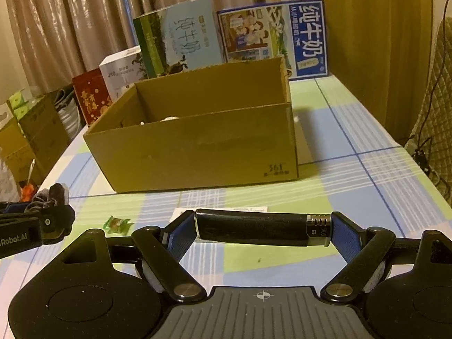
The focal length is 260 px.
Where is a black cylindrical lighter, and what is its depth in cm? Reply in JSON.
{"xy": [260, 227], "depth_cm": 12.5}
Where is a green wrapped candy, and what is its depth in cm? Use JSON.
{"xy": [117, 223], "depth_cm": 34.3}
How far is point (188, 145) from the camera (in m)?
0.350
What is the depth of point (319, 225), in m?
0.122
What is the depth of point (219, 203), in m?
0.376
